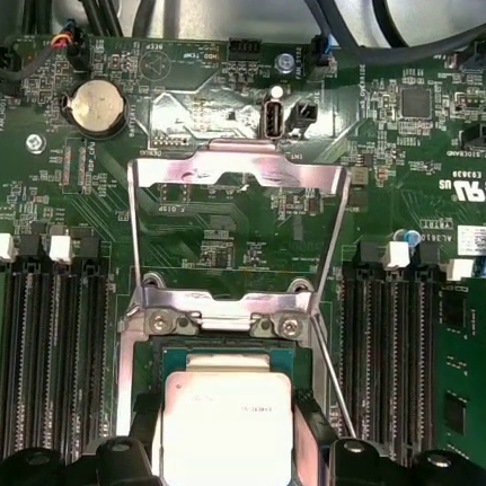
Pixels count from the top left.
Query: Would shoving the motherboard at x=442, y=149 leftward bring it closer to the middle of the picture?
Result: yes
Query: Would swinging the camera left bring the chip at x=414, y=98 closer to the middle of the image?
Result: no
